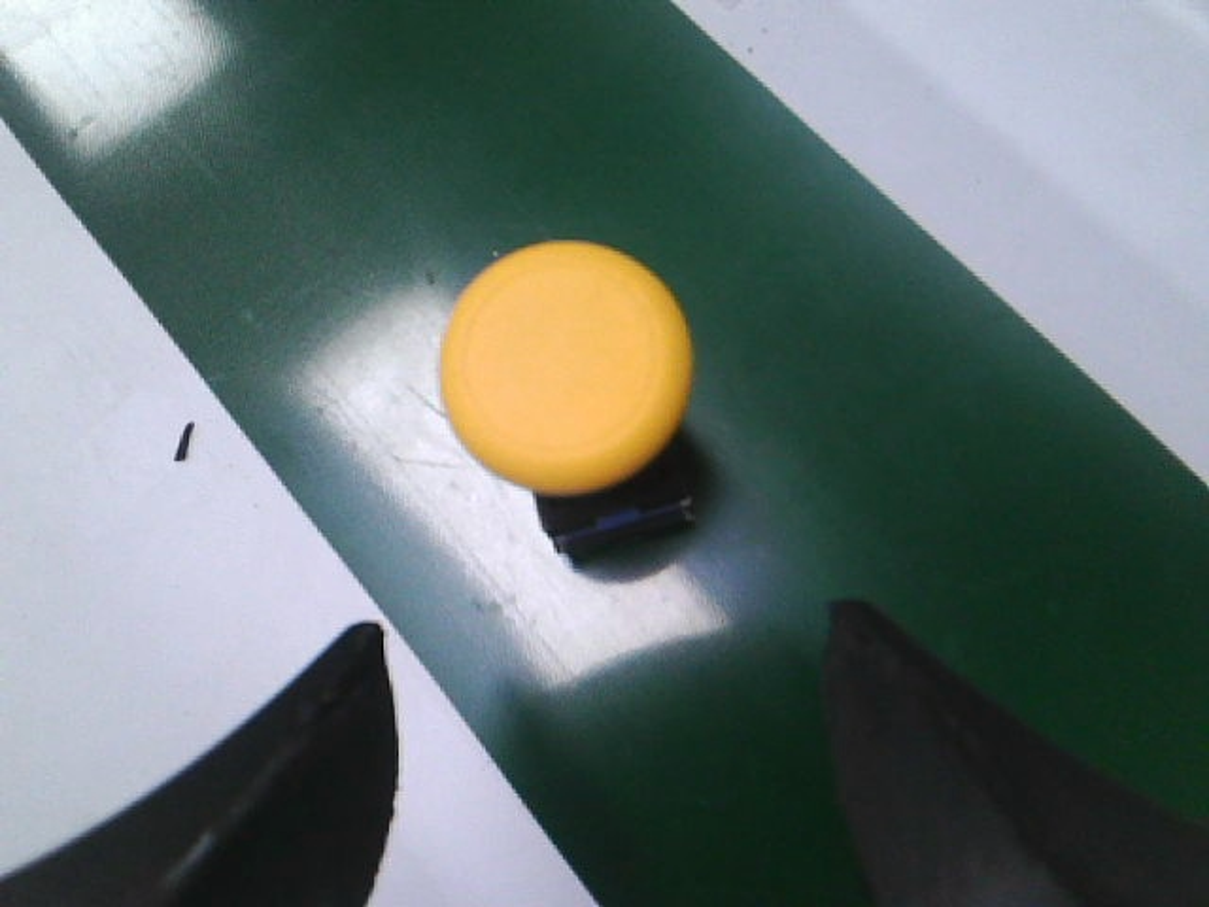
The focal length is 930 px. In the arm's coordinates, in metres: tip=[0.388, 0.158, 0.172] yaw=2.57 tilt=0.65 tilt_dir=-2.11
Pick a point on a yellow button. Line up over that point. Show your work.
Yellow button: pixel (569, 348)
Spot straight below the gripper: (633, 698)
Error right in the image ≈ -0.006 m
Error up in the image ≈ 0.046 m
Image right, in the arm's axes = (cos(yaw), sin(yaw)) = (cos(2.57), sin(2.57)) = (-0.841, 0.541)
Image up, in the arm's axes = (-sin(yaw), cos(yaw)) = (-0.541, -0.841)
Move = error right · image right + error up · image up = -0.006 · (-0.841, 0.541) + 0.046 · (-0.541, -0.841) = (-0.020, -0.042) m
Target = tip + move = (0.388, 0.158) + (-0.020, -0.042) = (0.368, 0.116) m
Distance to move = √((-0.020)² + (-0.042)²) = 0.047 m
Already lined up (within 0.02 m)? 0.047 ≥ 0.02, so no
